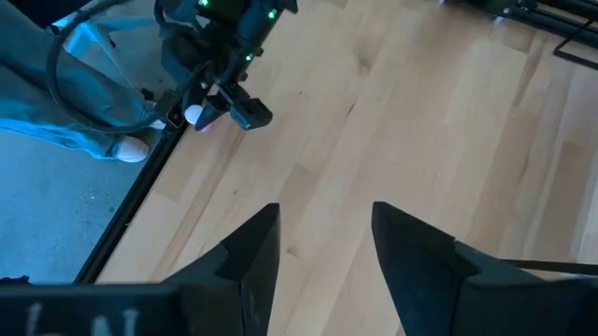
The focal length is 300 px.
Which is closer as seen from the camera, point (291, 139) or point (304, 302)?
point (304, 302)

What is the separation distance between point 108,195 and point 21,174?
1.432 feet

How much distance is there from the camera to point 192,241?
18.08 inches

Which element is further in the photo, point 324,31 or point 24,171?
point 24,171

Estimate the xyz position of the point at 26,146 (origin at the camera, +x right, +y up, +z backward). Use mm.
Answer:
(-1266, 92, -1389)

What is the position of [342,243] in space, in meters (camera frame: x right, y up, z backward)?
(0.066, -0.116, -0.453)

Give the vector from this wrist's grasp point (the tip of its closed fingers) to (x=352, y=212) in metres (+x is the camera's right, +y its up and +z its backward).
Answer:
(0.072, -0.053, -0.355)

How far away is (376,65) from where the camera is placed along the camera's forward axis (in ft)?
1.73

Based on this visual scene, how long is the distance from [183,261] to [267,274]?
0.42 m

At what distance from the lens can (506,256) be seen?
0.44m

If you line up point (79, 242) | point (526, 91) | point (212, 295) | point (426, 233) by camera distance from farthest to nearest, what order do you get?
1. point (79, 242)
2. point (526, 91)
3. point (426, 233)
4. point (212, 295)

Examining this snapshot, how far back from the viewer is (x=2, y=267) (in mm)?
1254

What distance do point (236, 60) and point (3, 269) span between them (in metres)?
1.57

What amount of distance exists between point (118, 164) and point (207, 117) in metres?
1.16

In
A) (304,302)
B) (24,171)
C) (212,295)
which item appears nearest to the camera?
(212,295)

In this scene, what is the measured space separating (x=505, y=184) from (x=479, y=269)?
1.636 feet

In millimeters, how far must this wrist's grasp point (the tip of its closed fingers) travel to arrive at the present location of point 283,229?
361

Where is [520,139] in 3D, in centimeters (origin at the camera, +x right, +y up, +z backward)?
(36.2, 4.3, -48.7)

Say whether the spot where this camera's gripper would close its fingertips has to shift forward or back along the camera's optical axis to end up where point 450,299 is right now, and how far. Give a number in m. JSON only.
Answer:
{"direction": "back", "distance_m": 0.047}

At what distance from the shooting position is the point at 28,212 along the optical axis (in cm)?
131.0

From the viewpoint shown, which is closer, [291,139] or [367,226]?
[367,226]

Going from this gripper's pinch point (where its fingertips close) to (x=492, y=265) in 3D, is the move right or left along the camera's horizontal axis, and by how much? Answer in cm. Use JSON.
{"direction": "right", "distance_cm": 3.1}

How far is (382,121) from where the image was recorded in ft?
1.64

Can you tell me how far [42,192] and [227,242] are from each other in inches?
66.49

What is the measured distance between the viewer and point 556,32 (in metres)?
0.53

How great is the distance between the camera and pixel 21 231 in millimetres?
1289

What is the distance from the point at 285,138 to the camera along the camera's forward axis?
497mm
